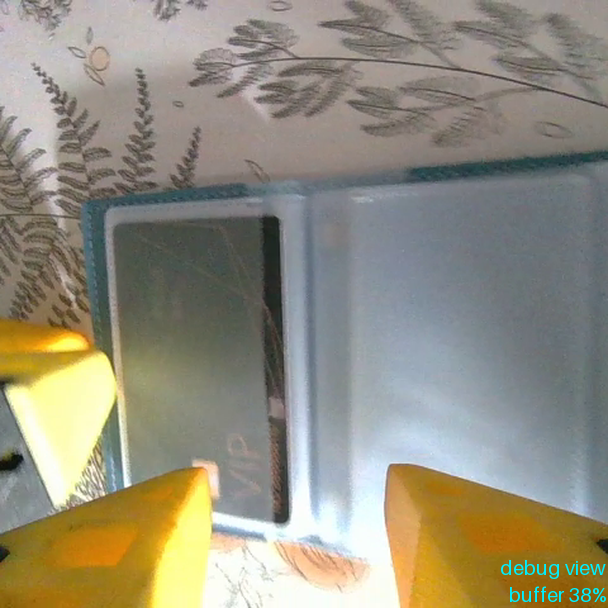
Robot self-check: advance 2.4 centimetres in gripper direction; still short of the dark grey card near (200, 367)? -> Yes
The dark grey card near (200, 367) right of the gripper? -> No
